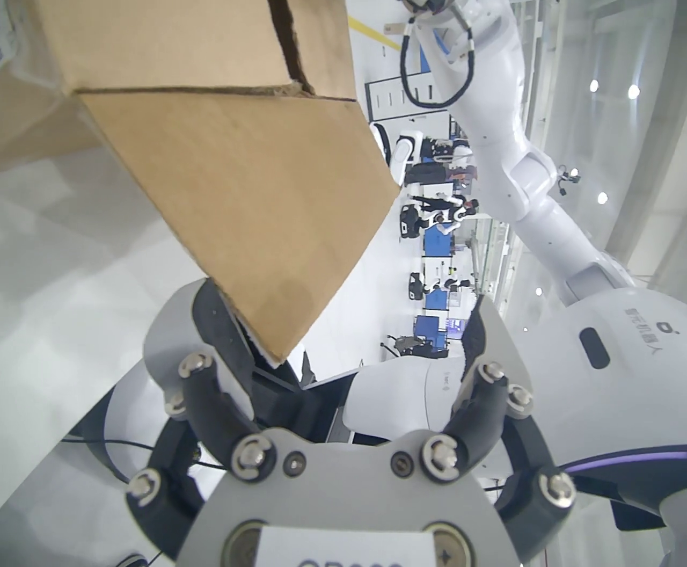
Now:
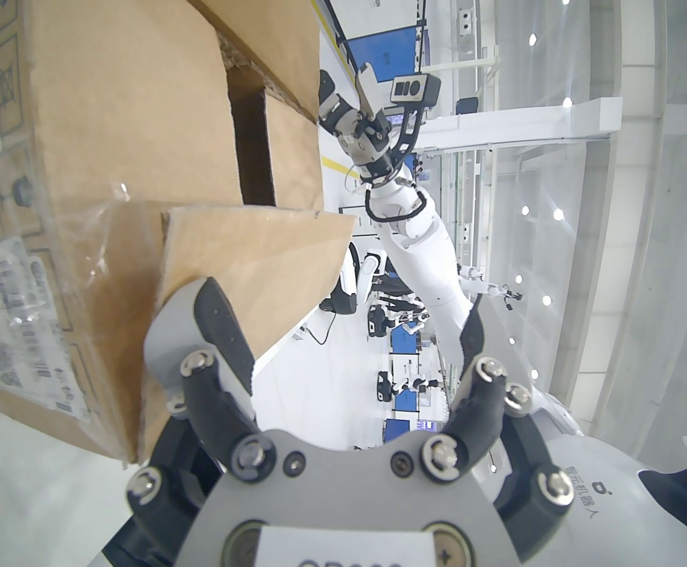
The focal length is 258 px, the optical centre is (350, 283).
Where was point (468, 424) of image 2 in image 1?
on the gripper
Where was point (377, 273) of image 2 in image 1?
[410, 160]
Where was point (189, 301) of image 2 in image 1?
moved
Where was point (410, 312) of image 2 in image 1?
[445, 211]
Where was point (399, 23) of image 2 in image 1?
out of view
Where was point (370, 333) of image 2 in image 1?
[402, 234]
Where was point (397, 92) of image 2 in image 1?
out of view
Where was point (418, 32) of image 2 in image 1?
out of view
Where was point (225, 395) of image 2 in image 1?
on the gripper
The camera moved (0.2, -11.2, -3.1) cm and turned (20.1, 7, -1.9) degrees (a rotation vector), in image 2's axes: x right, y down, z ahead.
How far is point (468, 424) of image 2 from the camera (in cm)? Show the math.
In image 1: it moves with the camera, so can't triangulate
Depth by eye ≈ 6.6 cm
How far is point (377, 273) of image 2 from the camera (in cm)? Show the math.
In image 1: (410, 160)
Lens distortion: small
With the camera's turn undone = (410, 160) rotated by (-20.1, -7, 1.9) degrees = (376, 261)
Disparity in y = 261 - 273 = -12 px
Pixels from centre = 261 - 283 = -22 px
Depth = (focal length * move down - pixels from centre * move ahead) / disparity = (258 * (-11.2) - (-22) * (-3.1)) / (-12) = (-2889.6 - 68.2) / (-12) = -2957.8 / (-12) = 246.5 cm
